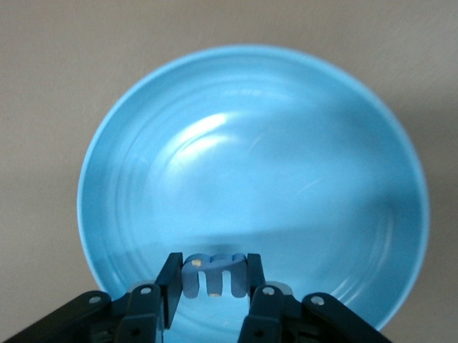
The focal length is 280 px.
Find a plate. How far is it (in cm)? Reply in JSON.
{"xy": [250, 158], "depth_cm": 17.2}
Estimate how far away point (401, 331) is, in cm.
18.8
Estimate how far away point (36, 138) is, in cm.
19.1
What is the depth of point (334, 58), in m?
0.160
